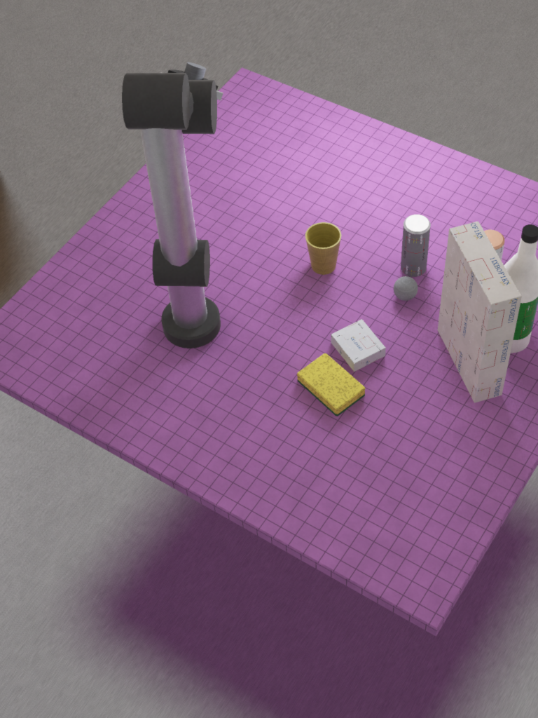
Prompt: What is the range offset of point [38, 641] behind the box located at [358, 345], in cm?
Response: 36 cm

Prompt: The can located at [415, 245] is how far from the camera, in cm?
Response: 224 cm

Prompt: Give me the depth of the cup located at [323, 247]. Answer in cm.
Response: 234 cm

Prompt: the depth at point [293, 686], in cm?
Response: 246 cm

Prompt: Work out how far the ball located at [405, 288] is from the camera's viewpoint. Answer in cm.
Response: 225 cm

